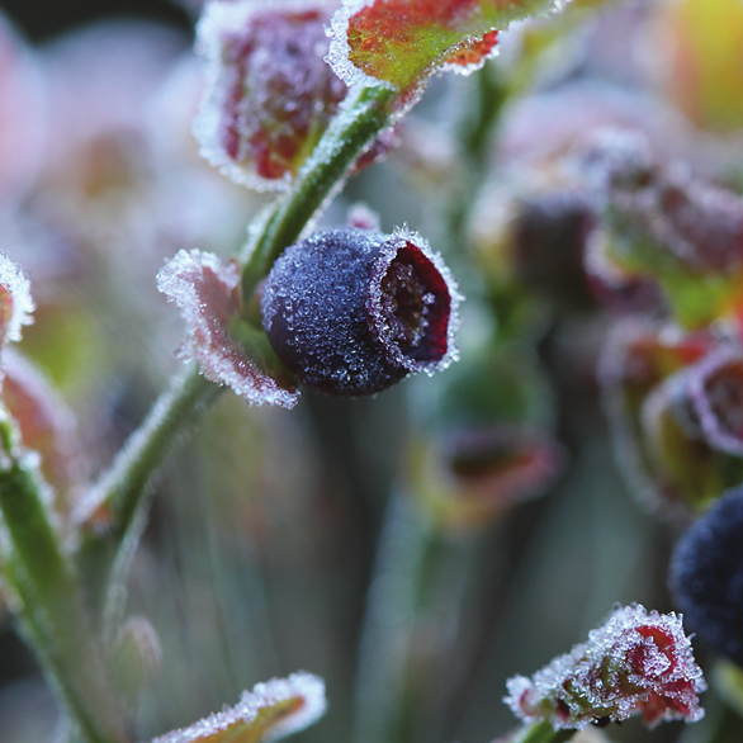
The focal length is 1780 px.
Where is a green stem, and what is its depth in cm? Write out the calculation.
Position in the image: (189, 381)
Edges: (86, 575), (372, 88)
Size in pixels = √((372 − 86)² + (575 − 88)²) = 565 px
Actual size ≈ 1.9 cm
Distance = focal length × actual size ÷ size in pixels = 1780 × 1.9 ÷ 565 = 6.0 cm
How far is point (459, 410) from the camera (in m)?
0.085
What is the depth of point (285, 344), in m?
0.057
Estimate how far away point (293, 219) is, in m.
0.059
